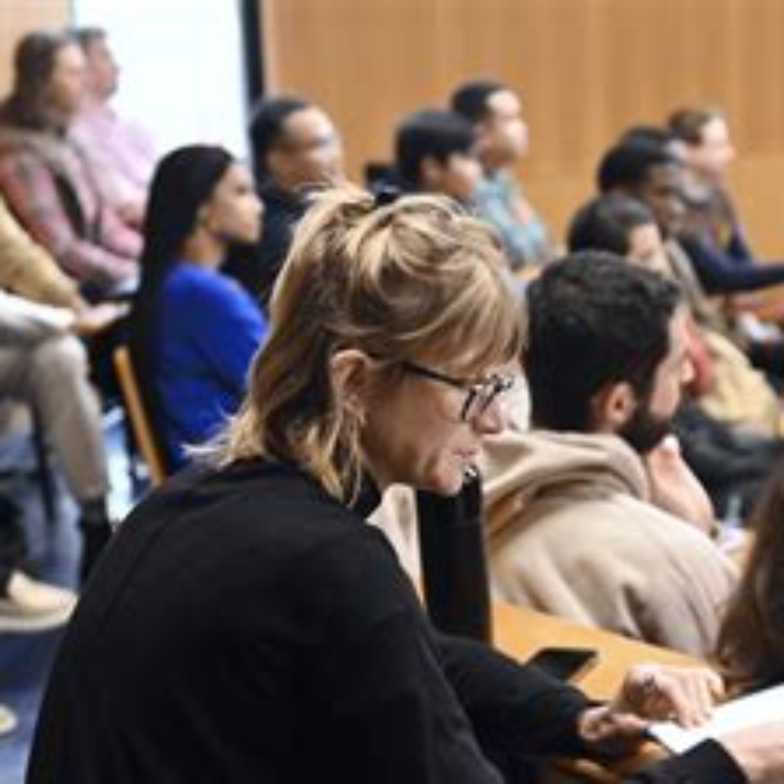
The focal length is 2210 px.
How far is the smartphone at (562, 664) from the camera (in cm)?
292.0
